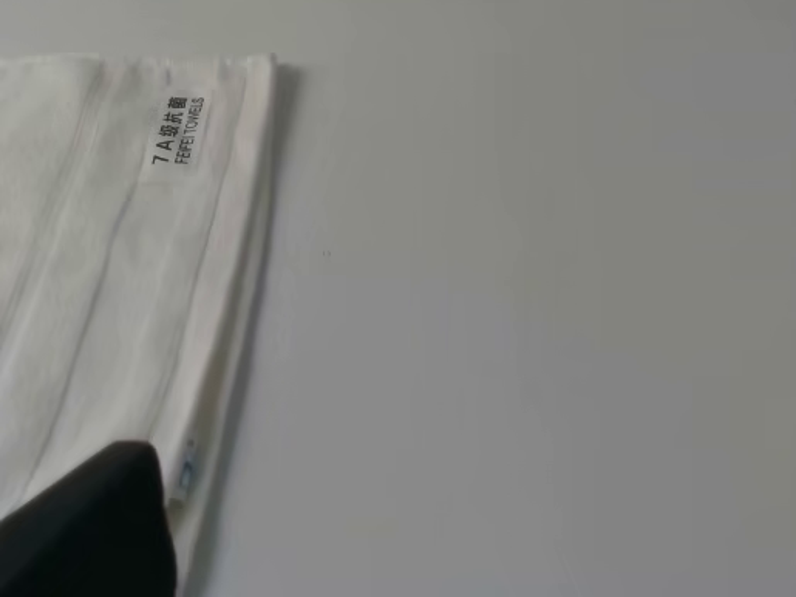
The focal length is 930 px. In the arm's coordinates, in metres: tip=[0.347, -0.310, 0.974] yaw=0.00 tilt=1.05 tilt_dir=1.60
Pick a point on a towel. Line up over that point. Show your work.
Towel: pixel (108, 242)
Where the gripper would land: below the picture
Error right in the picture ≈ -0.216 m
Error up in the picture ≈ 0.245 m
Picture right, in the arm's axes = (cos(yaw), sin(yaw)) = (cos(0.00), sin(0.00)) = (1.000, 0.000)
Picture up, in the arm's axes = (-sin(yaw), cos(yaw)) = (0.000, 1.000)
Move = error right × picture right + error up × picture up = -0.216 × (1.000, 0.000) + 0.245 × (0.000, 1.000) = (-0.216, 0.245) m
Target = tip + move = (0.347, -0.310) + (-0.216, 0.245) = (0.131, -0.065) m
Distance to move = √((-0.216)² + 0.245²) = 0.327 m
Lined up before moving (within 0.02 m)? 0.327 ≥ 0.02, so no
